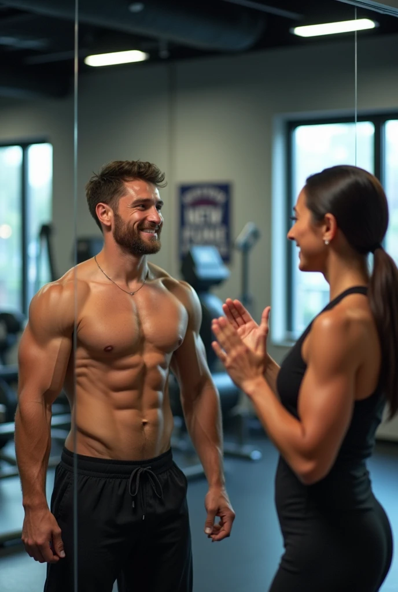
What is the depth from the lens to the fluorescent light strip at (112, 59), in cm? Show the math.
Edge pixels: (84, 62), (148, 54)
True size across the view ≈ 21.8 cm
Apparent size = √((148 - 84)² + (62 - 54)²) = 64 px
Focal length ≈ 780 px
Depth = focal length × true size / apparent size = 780 × 21.8 / 64 = 265.7 cm
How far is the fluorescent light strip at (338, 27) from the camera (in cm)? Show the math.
Edge pixels: (292, 33), (375, 22)
True size across the view ≈ 30.3 cm
Apparent size = √((375 - 292)² + (33 - 22)²) = 84 px
Depth = focal length × true size / apparent size = 780 × 30.3 / 84 = 281.4 cm
